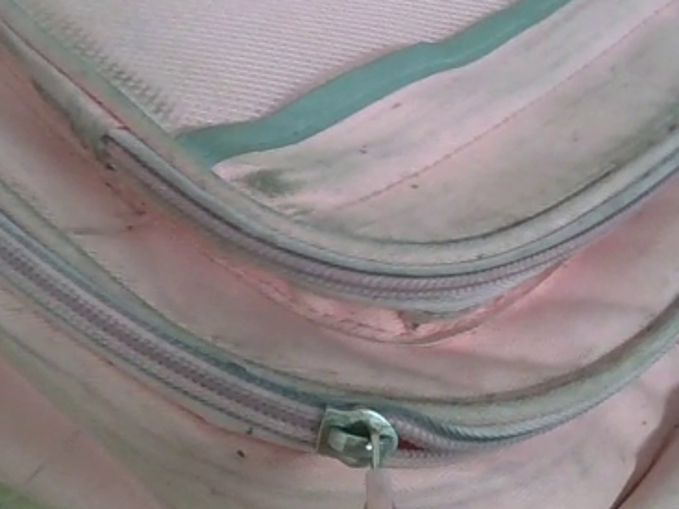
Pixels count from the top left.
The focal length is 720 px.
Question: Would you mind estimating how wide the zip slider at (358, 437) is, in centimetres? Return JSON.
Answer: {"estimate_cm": 1.4}

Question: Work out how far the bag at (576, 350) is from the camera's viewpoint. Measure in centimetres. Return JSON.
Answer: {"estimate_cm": 15.4}

